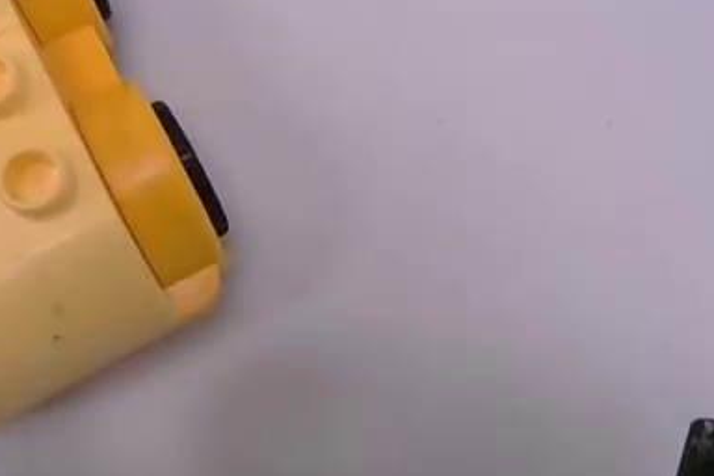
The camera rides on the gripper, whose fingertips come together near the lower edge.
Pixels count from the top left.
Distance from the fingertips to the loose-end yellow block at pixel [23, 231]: 51 mm.
